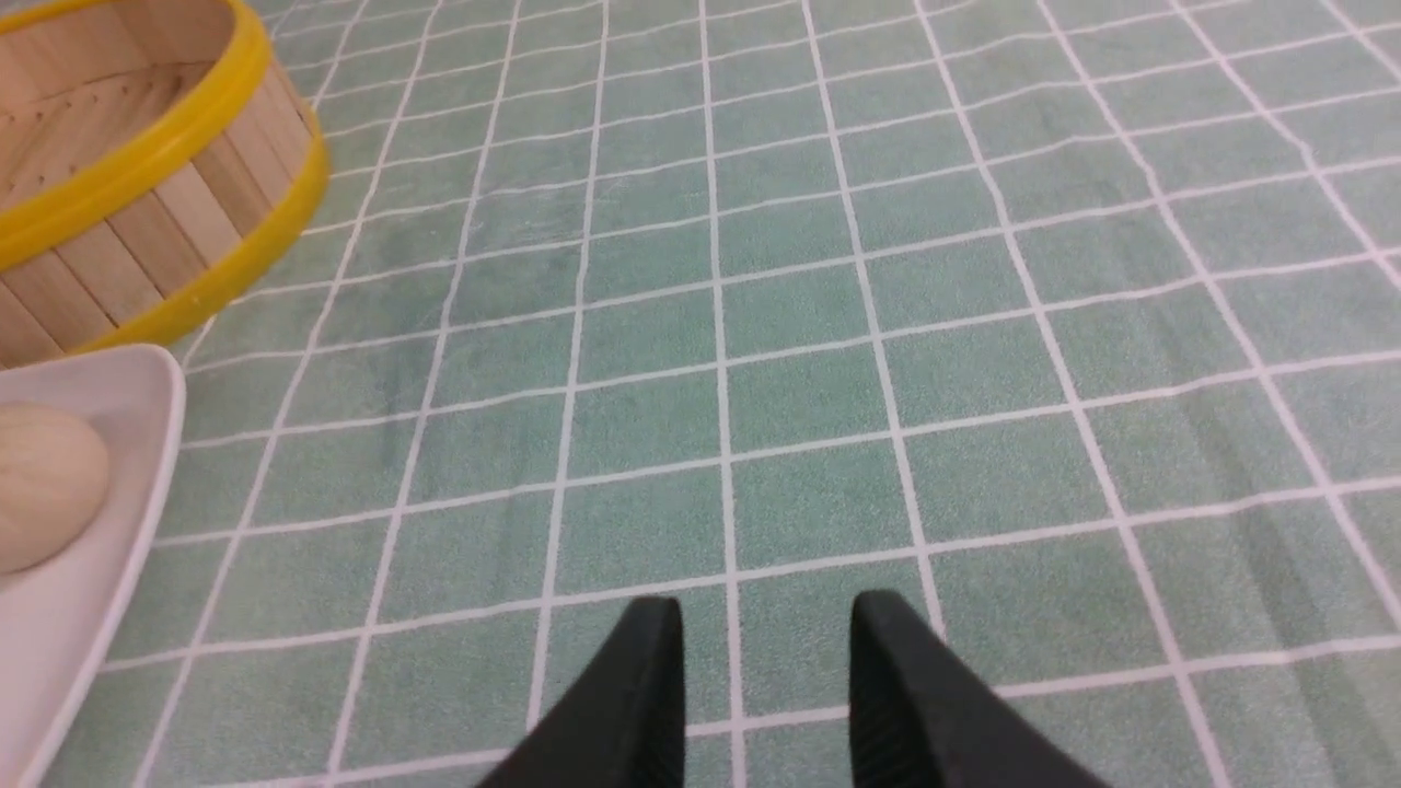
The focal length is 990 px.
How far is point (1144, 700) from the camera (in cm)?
21.4
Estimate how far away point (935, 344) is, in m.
0.299
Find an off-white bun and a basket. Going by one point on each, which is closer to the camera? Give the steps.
Off-white bun: pixel (56, 468), depth ~ 28.3 cm
Basket: pixel (162, 151), depth ~ 34.8 cm
Depths: 28.3 < 34.8
Closer to the camera: off-white bun
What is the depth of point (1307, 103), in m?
0.343
